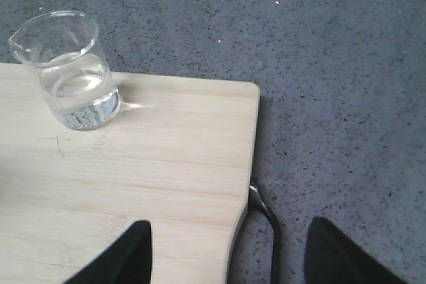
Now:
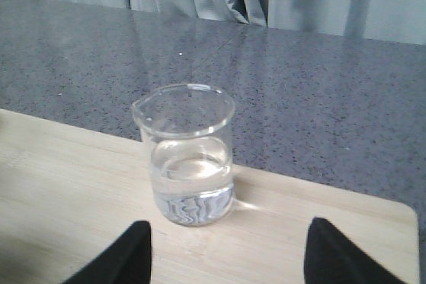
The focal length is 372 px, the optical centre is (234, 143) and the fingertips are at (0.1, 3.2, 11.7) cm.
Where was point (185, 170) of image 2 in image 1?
[73, 87]
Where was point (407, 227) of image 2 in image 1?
[251, 99]
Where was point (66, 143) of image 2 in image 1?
out of view
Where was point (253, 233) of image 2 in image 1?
[140, 125]
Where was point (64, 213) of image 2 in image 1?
out of view
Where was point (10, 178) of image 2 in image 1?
out of view
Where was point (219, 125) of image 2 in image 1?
[89, 46]
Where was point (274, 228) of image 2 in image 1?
[155, 119]
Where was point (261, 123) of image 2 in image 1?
[144, 27]
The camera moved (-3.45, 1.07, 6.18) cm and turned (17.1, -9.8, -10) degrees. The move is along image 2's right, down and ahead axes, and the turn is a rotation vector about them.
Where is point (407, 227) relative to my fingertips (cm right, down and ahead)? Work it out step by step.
In image 1: (251, 99)
Lens distortion: small
Corrected for the turn = (251, 99) rotated by (-17.1, 9.8, 10) degrees = (314, 221)
Disparity in x = 314 - 407 = -93 px
Pixels from centre = 314 - 234 = 80 px
Depth = (focal length * move right - pixels from centre * move ahead) / disparity = (372 * (-3.45) - 80 * 6.18) / (-93) = (-1283.4 - 494.4) / (-93) = -1777.8 / (-93) = 19.1 cm
Right of the camera: about 8.7 cm
Down from the camera: about 4.2 cm
Offset = (right, down, depth) - fingertips = (8.7, 4.2, 19.1) - (0.1, 3.2, 11.7) = (8.6, 1.0, 7.4) cm
Is that point where the fingertips would close? no
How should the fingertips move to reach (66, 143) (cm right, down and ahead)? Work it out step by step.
In image 1: out of view, so can't triangulate
Depth: about 26.1 cm
Right of the camera: about -11.6 cm
Down from the camera: about 0.0 cm
Offset = (right, down, depth) - fingertips = (-11.6, 0.0, 26.1) - (0.1, 3.2, 11.7) = (-11.7, -3.2, 14.4) cm
Is that point where the fingertips would close? no
